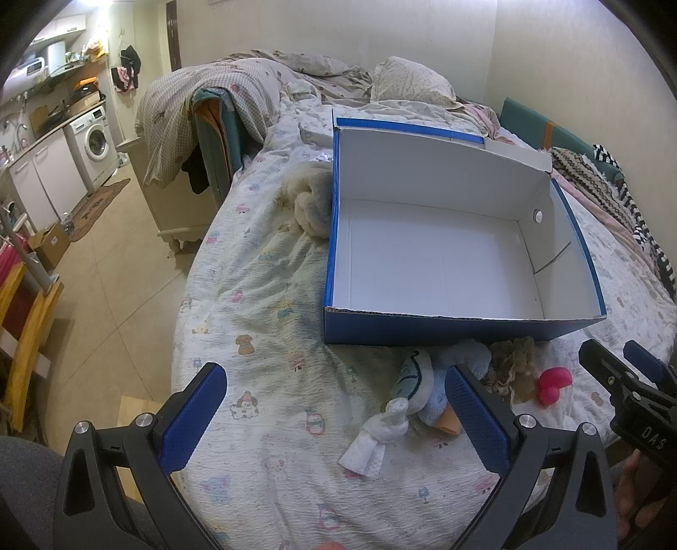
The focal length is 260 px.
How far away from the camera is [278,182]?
1.558 ft

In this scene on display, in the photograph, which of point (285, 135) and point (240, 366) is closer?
point (240, 366)

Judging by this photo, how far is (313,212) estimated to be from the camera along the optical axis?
1.147 ft

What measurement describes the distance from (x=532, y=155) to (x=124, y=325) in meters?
1.38

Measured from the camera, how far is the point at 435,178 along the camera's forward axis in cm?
32.6

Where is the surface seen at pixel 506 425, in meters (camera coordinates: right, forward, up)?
(0.054, 0.061, -0.043)

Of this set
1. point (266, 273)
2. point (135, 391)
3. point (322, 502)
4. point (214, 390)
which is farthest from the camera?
point (135, 391)

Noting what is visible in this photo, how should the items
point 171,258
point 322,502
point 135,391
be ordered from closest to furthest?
1. point 322,502
2. point 135,391
3. point 171,258

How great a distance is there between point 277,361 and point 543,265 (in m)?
0.41

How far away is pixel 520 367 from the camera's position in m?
0.24

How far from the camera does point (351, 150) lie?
0.30 metres

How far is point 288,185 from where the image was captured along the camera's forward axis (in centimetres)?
38.9

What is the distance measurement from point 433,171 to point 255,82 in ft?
1.72

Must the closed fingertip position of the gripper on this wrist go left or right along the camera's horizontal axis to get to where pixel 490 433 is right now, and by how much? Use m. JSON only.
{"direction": "right", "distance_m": 0.051}

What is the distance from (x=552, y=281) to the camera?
0.952ft

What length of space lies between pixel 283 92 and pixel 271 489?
3.949 feet

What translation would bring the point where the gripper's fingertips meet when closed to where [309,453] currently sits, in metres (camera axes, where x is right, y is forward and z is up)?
(-0.024, 0.073, -0.116)

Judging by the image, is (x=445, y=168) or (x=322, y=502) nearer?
(x=322, y=502)

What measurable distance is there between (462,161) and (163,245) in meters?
1.28

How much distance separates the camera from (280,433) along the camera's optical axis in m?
0.21

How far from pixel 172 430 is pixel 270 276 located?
0.28 metres

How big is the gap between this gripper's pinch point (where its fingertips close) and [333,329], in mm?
95

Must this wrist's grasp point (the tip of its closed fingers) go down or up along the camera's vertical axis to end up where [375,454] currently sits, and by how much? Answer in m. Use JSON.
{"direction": "down", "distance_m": 0.110}

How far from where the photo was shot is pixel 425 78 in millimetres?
899

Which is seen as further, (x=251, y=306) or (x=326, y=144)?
(x=326, y=144)

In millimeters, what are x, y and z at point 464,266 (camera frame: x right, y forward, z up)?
(180, 335, 30)

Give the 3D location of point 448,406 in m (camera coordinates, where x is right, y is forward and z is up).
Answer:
(0.101, 0.201, -0.106)
